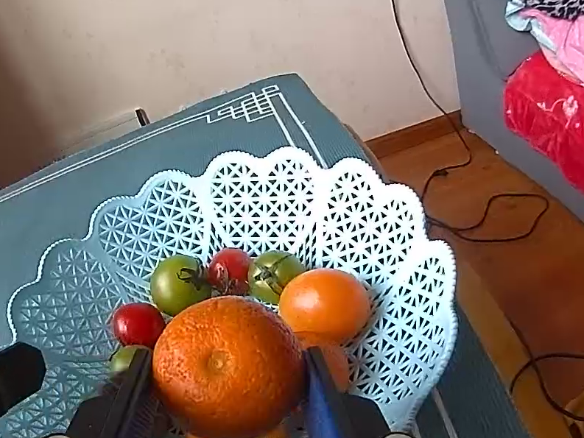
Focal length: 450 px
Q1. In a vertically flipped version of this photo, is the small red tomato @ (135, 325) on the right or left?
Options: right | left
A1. left

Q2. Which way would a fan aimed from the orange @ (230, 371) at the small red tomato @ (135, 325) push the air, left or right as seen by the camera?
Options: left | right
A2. left

